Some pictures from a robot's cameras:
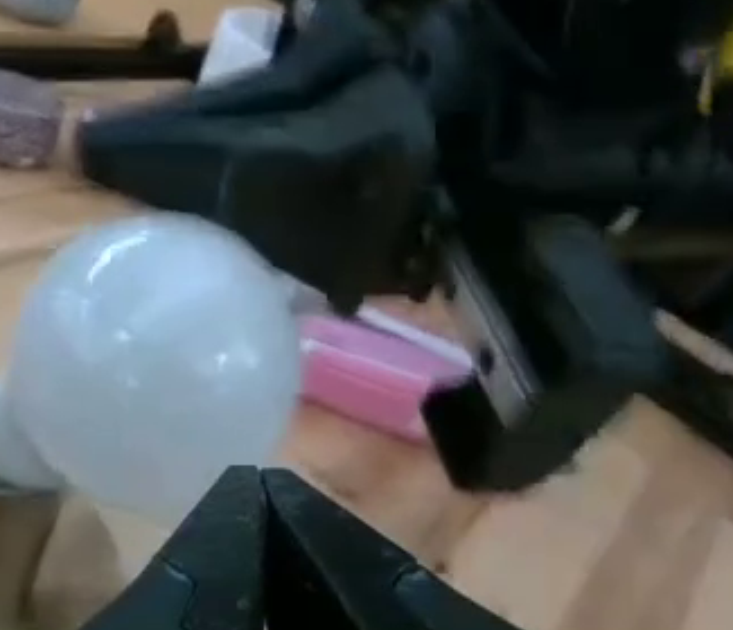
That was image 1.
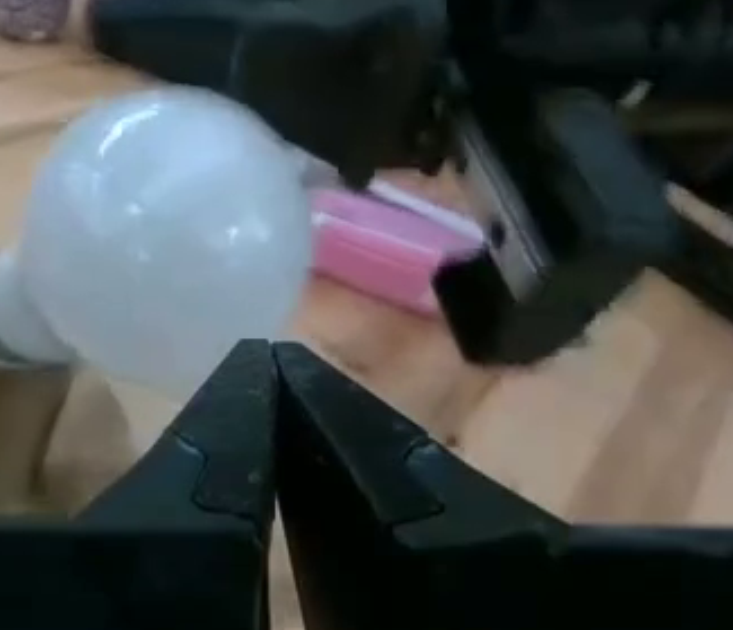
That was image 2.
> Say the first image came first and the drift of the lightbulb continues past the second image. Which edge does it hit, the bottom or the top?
the top
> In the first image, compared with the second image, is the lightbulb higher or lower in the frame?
lower
